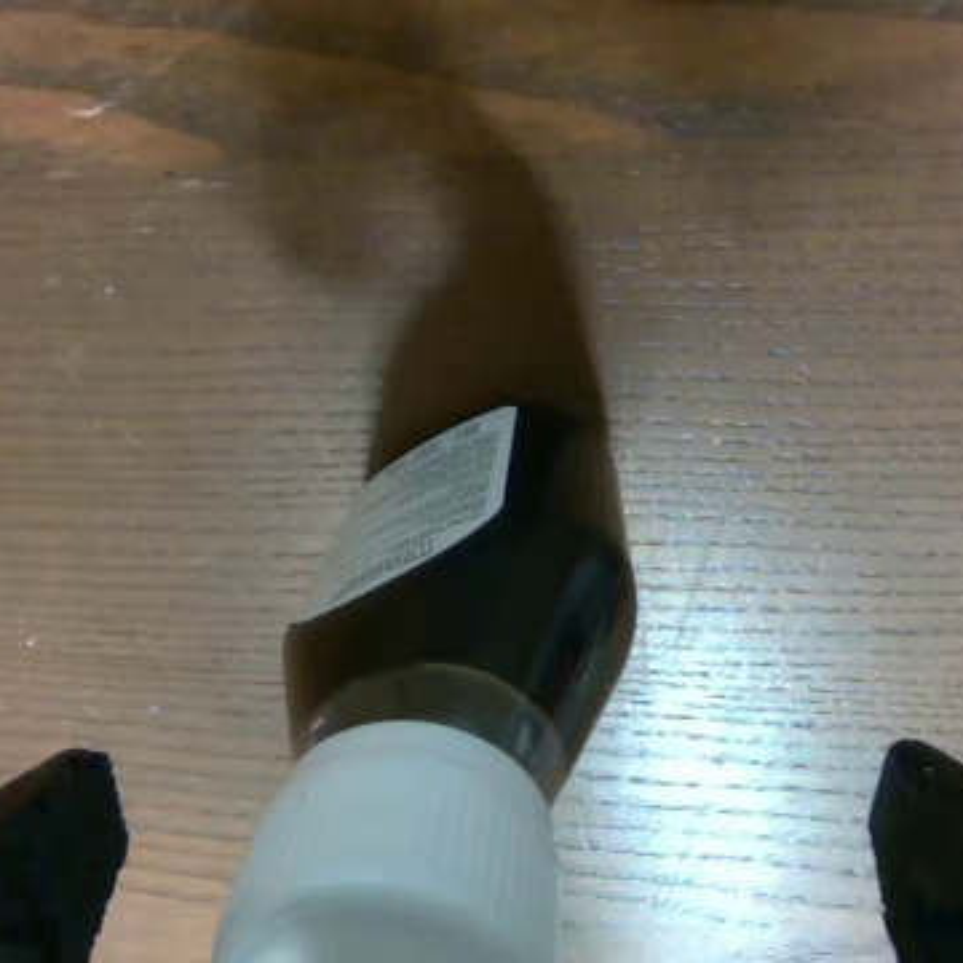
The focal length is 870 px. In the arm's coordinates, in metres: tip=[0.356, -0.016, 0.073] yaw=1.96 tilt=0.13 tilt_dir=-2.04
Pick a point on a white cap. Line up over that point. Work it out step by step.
White cap: at (402, 843)
Spot straight below the gripper: (508, 503)
Offset right in the picture ≈ -0.003 m
Offset up in the picture ≈ 0.013 m (measured in the arm's xy plane; from this camera angle, the point appears below the landing spot)
Picture right, in the arm's axes = (cos(yaw), sin(yaw)) = (cos(1.96), sin(1.96)) = (-0.379, 0.925)
Picture up, in the arm's axes = (-sin(yaw), cos(yaw)) = (-0.925, -0.379)
Move = offset right × picture right + offset up × picture up = -0.003 × (-0.379, 0.925) + 0.013 × (-0.925, -0.379) = (-0.011, -0.008) m
Target = tip + move = (0.356, -0.016) + (-0.011, -0.008) = (0.345, -0.024) m
Distance to move = √((-0.011)² + (-0.008)²) = 0.014 m
Lined up before the move (within 0.02 m)? 0.014 < 0.02, so yes
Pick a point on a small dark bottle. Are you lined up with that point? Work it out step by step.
Small dark bottle: at (469, 579)
Spot straight below the gripper: (508, 503)
Offset right in the picture ≈ -0.001 m
Offset up in the picture ≈ 0.018 m (measured in the arm's xy plane; from this camera angle, the point appears below the landing spot)
Picture right, in the arm's axes = (cos(yaw), sin(yaw)) = (cos(1.96), sin(1.96)) = (-0.379, 0.925)
Picture up, in the arm's axes = (-sin(yaw), cos(yaw)) = (-0.925, -0.379)
Move = offset right × picture right + offset up × picture up = -0.001 × (-0.379, 0.925) + 0.018 × (-0.925, -0.379) = (-0.016, -0.008) m
Target = tip + move = (0.356, -0.016) + (-0.016, -0.008) = (0.340, -0.024) m
Distance to move = √((-0.016)² + (-0.008)²) = 0.018 m
Lined up (within 0.02 m)? 0.018 < 0.02, so yes
